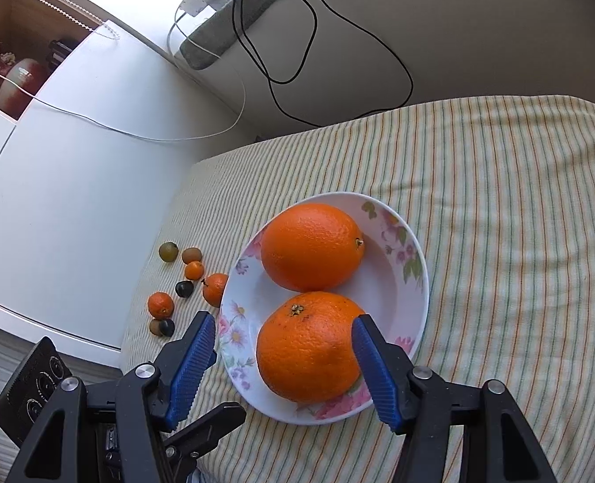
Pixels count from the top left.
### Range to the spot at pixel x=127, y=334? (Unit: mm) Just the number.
424

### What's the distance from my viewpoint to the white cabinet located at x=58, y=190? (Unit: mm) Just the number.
342

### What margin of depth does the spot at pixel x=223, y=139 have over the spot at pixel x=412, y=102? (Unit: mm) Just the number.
192

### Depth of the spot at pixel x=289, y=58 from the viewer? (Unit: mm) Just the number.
405

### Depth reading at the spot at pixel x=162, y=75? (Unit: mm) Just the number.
471

